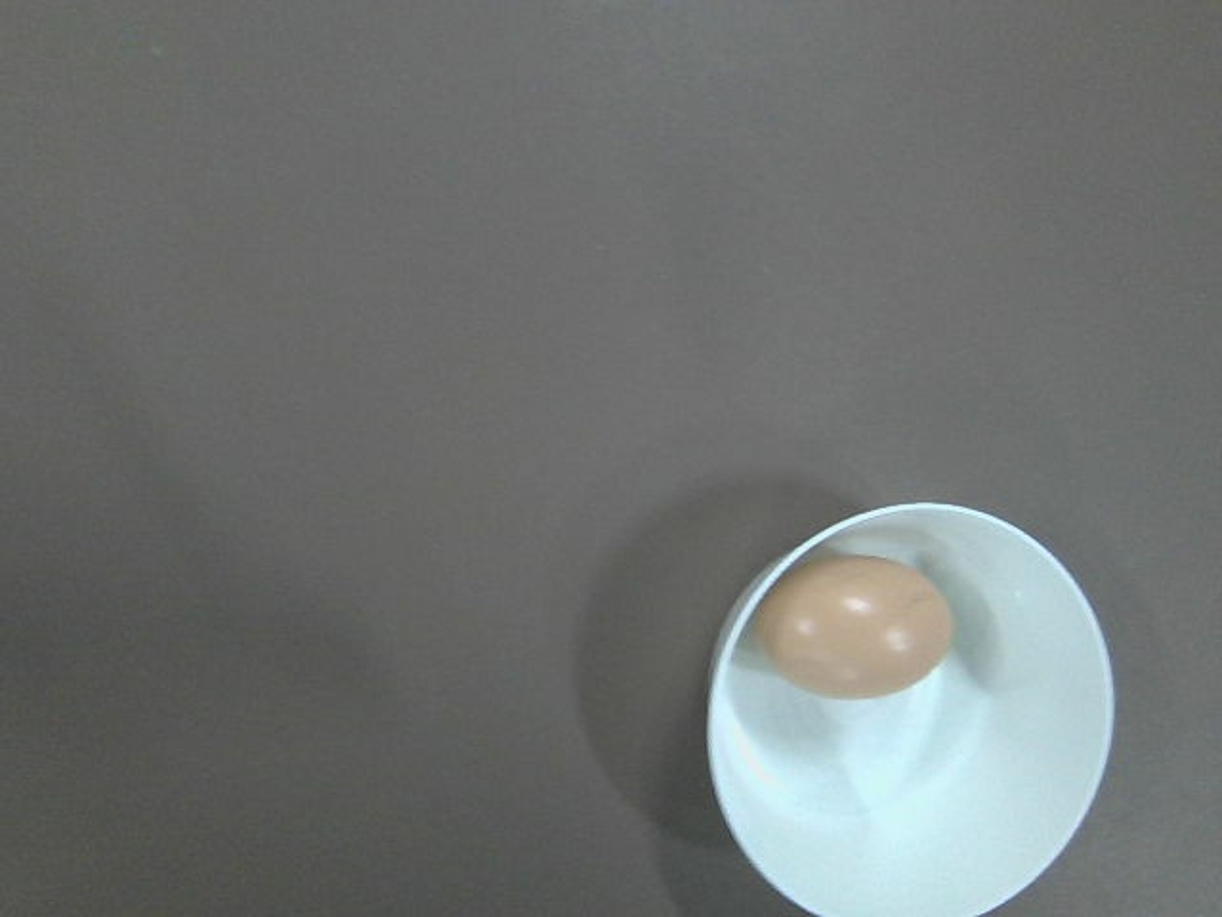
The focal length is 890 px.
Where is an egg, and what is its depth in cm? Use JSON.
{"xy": [846, 625], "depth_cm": 27.4}
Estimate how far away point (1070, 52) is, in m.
0.31
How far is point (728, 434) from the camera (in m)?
0.29
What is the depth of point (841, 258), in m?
0.30
